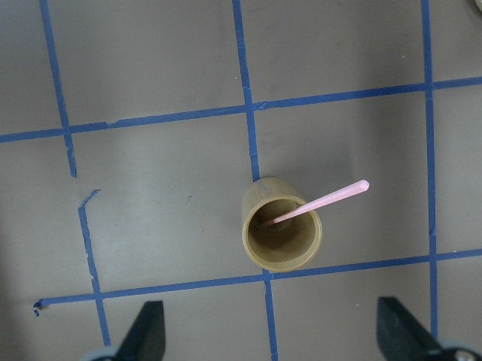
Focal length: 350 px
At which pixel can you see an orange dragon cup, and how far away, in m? Not visible.
